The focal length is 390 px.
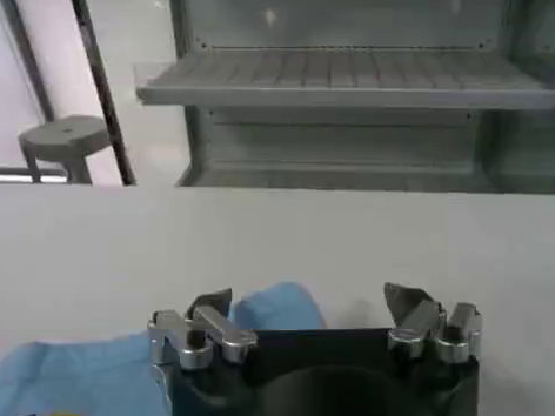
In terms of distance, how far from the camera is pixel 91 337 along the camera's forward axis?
0.220 metres

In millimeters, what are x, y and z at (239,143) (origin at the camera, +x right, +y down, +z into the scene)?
(-122, -208, 1286)

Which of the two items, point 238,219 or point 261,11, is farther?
point 261,11

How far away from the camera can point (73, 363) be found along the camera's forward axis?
20.6 cm

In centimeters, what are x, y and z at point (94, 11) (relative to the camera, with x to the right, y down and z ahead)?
(-33.9, -36.6, 74.8)

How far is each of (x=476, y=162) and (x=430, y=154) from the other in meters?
0.145

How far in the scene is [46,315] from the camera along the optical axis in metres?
0.236

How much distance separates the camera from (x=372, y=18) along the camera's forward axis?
1063mm

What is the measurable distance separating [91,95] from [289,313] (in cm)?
159.2

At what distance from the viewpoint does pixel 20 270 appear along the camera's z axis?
27.2 centimetres

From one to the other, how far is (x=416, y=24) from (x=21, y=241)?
3.563 ft

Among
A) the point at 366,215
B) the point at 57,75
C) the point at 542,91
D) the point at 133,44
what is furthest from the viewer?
the point at 57,75

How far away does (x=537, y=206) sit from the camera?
306 mm

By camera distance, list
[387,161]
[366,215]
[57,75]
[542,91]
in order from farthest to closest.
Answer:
[57,75] → [387,161] → [542,91] → [366,215]

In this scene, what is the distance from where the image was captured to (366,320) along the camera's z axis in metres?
0.218

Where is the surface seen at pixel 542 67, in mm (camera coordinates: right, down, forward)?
(650, -344, 911)

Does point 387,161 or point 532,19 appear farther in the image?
point 387,161

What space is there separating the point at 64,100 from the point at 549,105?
1635 millimetres

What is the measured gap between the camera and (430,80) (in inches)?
33.02

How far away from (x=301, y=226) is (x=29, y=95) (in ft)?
5.628

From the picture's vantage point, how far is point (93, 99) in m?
1.556

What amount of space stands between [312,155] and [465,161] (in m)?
0.487

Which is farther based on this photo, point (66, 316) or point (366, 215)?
point (366, 215)
